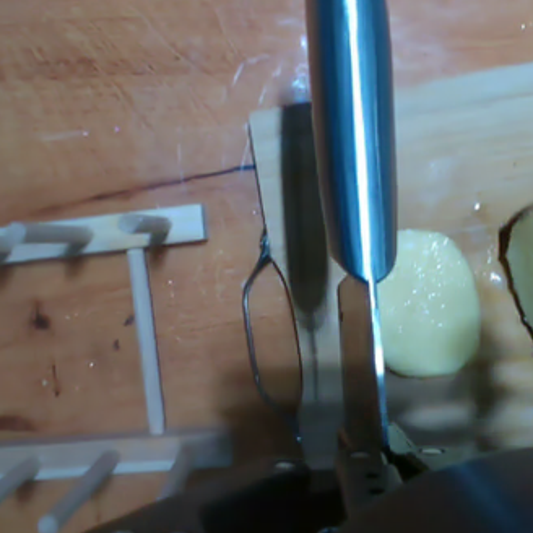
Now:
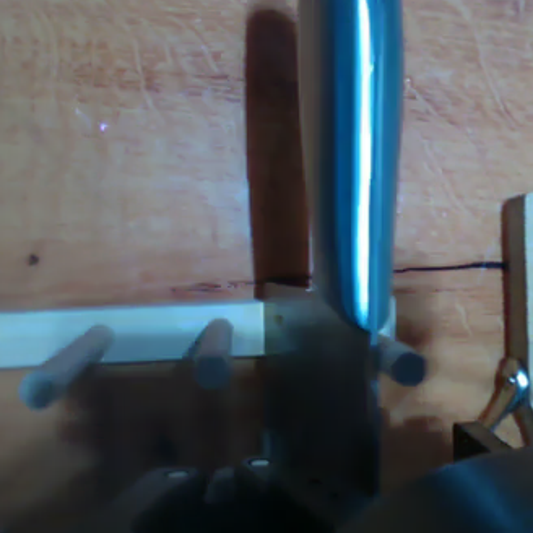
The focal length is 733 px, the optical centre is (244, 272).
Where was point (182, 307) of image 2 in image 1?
[37, 223]
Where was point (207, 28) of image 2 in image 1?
[31, 32]
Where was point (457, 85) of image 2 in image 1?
[206, 45]
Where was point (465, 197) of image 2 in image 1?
[222, 122]
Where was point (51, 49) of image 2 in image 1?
out of view
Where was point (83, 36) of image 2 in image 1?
out of view
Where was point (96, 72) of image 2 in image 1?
out of view
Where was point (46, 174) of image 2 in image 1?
out of view
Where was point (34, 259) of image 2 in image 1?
out of view
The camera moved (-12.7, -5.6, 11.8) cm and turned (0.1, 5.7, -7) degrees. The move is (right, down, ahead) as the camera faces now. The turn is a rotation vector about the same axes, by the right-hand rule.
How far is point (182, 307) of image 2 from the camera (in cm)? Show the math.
Match in image 1: (37, 223)
Lens distortion: small
With the camera's turn undone = (37, 223) rotated by (-0.1, -5.7, 7) degrees = (-36, 192)
Parallax in x = -36 - 182 = -218 px
Pixels from centre = -36 - 244 = -280 px
Depth = (focal length * move right - pixels from centre * move ahead) / parallax = (733 * (-12.7) - (-280) * 11.8) / (-218) = (-9309.1 - (-3304)) / (-218) = -6005.1 / (-218) = 27.5 cm
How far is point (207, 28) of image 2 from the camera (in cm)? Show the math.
Match in image 1: (31, 32)
Lens distortion: small
With the camera's turn undone = (31, 32) rotated by (-0.1, -5.7, 7) degrees = (-18, -4)
Parallax in x = -18 - 207 = -225 px
Pixels from centre = -18 - 244 = -262 px
Depth = (focal length * move right - pixels from centre * move ahead) / parallax = (733 * (-12.7) - (-262) * 11.8) / (-225) = (-9309.1 - (-3091.6)) / (-225) = -6217.5 / (-225) = 27.6 cm
